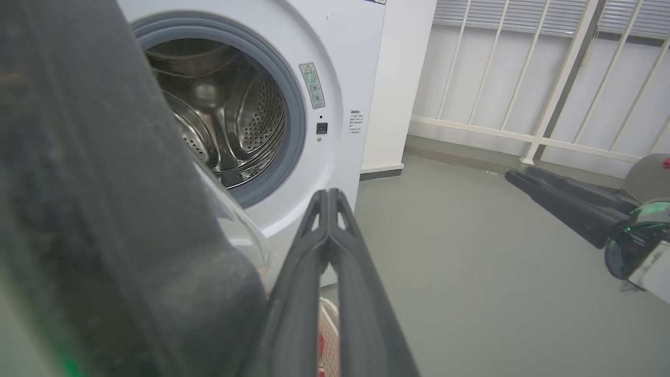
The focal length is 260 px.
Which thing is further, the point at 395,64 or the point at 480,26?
the point at 480,26

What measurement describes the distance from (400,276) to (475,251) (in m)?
0.35

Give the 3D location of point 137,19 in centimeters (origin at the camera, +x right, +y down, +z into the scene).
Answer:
(-26.5, -22.0, 33.5)

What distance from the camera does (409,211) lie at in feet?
3.80

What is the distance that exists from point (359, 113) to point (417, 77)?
35.45 inches

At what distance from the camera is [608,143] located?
1.40m

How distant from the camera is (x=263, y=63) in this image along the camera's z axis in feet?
1.37

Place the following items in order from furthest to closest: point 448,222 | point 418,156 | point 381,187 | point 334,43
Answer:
1. point 418,156
2. point 381,187
3. point 448,222
4. point 334,43

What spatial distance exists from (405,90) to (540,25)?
847 millimetres

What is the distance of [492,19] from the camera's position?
4.585ft

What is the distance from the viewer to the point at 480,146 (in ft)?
5.77

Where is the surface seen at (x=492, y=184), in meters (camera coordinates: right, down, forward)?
(0.926, 0.014, 1.479)

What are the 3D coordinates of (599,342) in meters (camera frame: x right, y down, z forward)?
(0.726, 0.439, 0.649)

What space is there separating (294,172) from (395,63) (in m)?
0.89

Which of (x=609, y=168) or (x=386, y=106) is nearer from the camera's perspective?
(x=386, y=106)

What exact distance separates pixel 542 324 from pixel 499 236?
0.40 metres

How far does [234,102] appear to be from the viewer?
0.78 metres

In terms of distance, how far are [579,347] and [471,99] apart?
143.4 cm

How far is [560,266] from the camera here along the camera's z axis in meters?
0.90

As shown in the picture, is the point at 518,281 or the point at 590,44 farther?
the point at 590,44

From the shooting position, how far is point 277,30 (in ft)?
1.33

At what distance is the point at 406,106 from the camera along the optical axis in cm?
129.4

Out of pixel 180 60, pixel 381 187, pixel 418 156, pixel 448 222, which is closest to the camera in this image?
pixel 180 60
